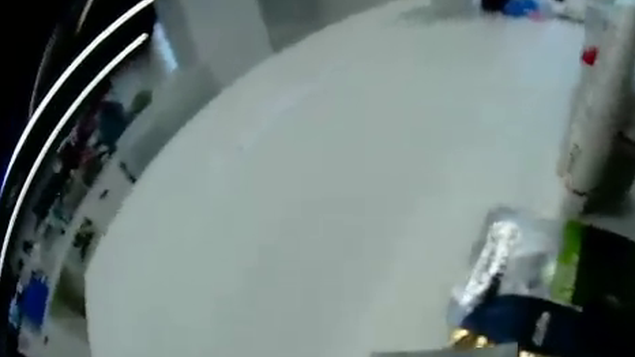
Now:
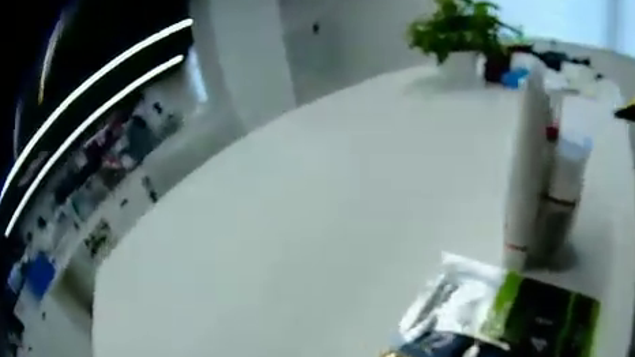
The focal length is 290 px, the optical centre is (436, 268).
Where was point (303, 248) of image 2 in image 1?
[314, 205]
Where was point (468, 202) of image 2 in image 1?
[503, 137]
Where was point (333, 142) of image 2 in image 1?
[327, 81]
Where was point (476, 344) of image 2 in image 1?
[547, 307]
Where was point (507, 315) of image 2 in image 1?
[576, 271]
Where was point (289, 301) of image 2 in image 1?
[309, 274]
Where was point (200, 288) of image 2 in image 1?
[198, 271]
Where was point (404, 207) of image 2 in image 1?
[429, 145]
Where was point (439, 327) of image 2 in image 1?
[502, 291]
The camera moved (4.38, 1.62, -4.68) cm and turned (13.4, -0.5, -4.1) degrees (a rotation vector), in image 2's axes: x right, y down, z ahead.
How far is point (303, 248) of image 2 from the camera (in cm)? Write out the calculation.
Match in image 1: (314, 205)
Lens distortion: too large to triangulate
Depth by eye ≈ 32.8 cm
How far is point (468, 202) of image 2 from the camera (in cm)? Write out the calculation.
Match in image 1: (503, 137)
Lens distortion: too large to triangulate
Depth by eye ≈ 35.9 cm
